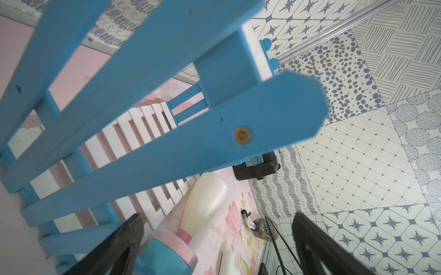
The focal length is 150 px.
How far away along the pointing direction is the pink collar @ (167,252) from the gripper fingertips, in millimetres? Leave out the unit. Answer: 63
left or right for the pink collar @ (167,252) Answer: left
